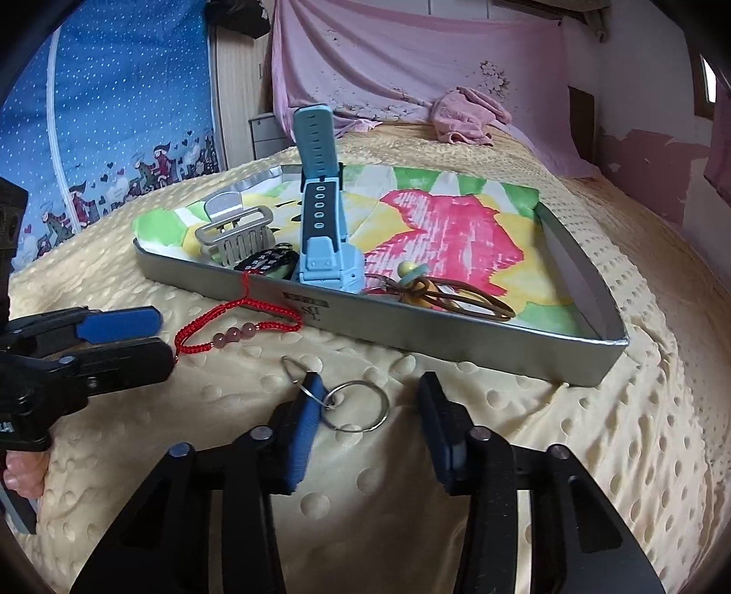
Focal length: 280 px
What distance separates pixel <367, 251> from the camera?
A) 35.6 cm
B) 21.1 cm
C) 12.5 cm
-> B
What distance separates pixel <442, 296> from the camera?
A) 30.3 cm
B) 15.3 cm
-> B
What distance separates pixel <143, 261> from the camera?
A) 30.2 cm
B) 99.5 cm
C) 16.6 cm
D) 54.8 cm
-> C
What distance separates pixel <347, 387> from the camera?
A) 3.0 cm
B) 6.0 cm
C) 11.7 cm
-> C
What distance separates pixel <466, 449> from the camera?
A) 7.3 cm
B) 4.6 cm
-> A
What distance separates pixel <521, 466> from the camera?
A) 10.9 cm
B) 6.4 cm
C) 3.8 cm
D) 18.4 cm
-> B
